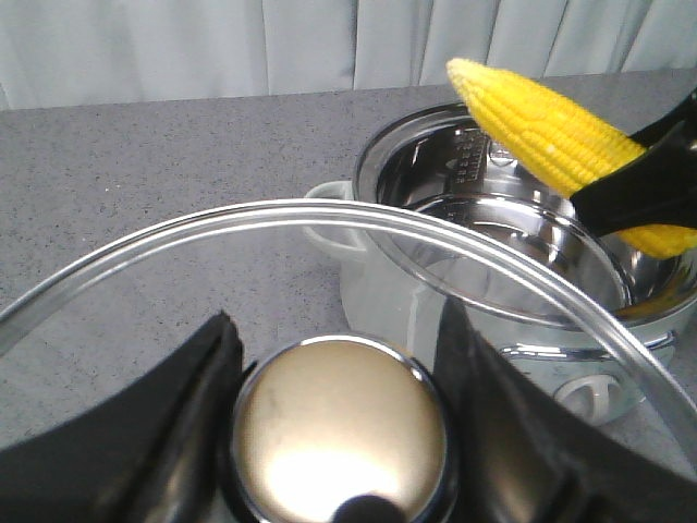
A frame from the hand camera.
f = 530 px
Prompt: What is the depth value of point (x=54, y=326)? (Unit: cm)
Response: Approximately 43.3 centimeters

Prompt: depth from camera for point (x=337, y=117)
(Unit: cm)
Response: Approximately 68.9 centimeters

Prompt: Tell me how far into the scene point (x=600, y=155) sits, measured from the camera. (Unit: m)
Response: Approximately 0.250 meters

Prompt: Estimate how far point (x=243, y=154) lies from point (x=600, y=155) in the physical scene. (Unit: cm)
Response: Approximately 45.1 centimeters

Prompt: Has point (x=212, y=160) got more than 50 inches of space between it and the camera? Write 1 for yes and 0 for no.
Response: 0

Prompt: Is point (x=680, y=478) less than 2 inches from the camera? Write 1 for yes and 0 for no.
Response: 0

